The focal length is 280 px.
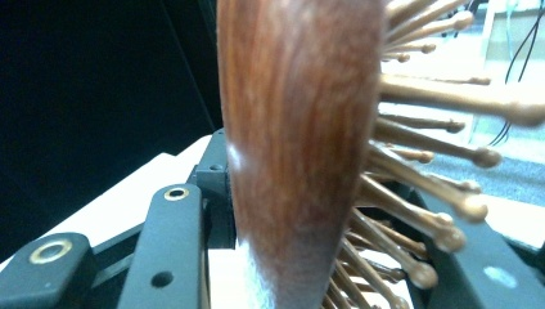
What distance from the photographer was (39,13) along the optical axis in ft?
2.73

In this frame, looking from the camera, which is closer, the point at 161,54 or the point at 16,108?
the point at 16,108

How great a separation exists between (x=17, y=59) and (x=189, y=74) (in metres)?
0.56

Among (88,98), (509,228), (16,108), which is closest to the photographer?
(509,228)

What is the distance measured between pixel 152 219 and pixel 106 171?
1234mm

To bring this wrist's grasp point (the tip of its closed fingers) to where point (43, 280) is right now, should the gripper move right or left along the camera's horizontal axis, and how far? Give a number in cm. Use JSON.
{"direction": "left", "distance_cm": 5.2}

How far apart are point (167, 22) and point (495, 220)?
118.9 cm

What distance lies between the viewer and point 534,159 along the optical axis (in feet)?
3.96

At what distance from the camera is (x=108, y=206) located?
0.42 metres

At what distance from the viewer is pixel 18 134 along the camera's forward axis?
2.959 ft

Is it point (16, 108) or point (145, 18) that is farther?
point (145, 18)

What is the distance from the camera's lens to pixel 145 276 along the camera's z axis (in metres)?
0.05

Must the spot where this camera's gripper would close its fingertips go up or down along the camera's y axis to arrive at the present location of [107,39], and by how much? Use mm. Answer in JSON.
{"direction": "up", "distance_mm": 410}

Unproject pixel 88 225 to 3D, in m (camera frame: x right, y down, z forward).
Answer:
(-0.263, 0.103, 0.397)

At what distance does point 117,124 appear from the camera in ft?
3.57

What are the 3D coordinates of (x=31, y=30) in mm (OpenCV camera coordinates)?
(-723, -372, 835)

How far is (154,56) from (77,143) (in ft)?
1.44

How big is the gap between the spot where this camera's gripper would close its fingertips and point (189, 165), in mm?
382

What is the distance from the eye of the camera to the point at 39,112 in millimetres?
917

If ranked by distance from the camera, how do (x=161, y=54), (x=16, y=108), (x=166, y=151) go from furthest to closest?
(x=166, y=151)
(x=161, y=54)
(x=16, y=108)

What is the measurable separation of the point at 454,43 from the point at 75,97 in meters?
2.75

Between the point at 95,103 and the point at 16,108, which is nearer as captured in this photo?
the point at 16,108

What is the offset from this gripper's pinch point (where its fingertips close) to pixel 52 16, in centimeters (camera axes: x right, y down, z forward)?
(-68.6, -43.1, 74.2)

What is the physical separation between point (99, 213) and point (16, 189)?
816mm

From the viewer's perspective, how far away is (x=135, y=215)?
38.9 centimetres

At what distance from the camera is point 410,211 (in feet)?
0.19

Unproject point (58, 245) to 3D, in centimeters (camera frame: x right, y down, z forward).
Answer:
(-4.7, 2.0, 6.0)
